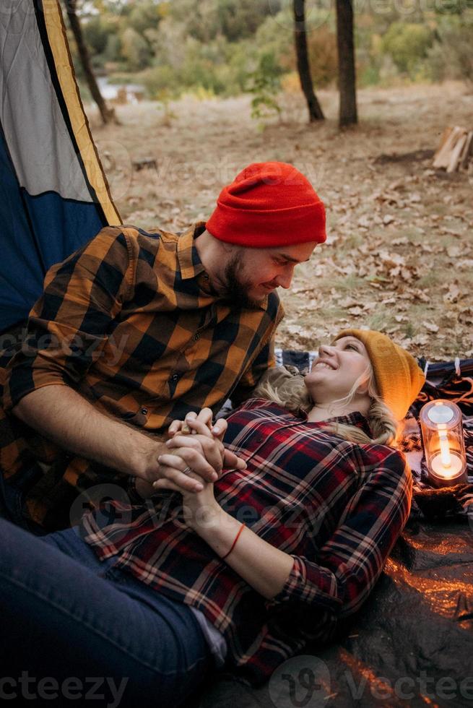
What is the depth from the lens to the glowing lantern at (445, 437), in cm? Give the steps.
Edge pixels: (438, 400), (448, 485)
Real size across the line of sight ~ 37.7 cm
Size in the image = sqrt((448 - 438)**2 + (485 - 400)**2) = 86 px
Focal length ~ 620 px
Distance = focal length * real size / size in the image = 620 * 37.7 / 86 = 271.8 cm
